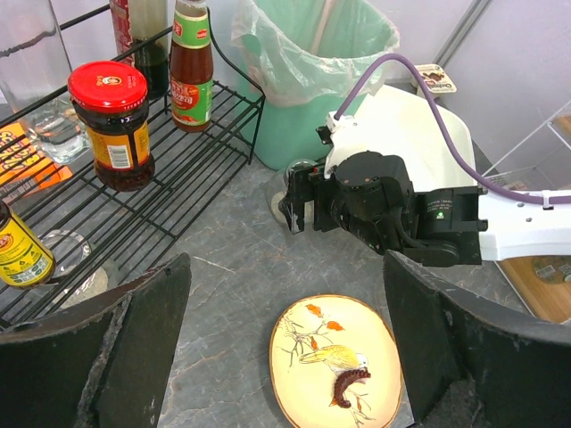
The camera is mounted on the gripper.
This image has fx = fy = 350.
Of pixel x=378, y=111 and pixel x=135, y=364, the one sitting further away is pixel x=378, y=111.
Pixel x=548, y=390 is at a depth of 5.7 cm.
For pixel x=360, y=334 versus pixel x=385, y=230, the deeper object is pixel x=360, y=334.
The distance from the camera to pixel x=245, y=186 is 63.9 cm.
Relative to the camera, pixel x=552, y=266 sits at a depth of 66.3 cm.
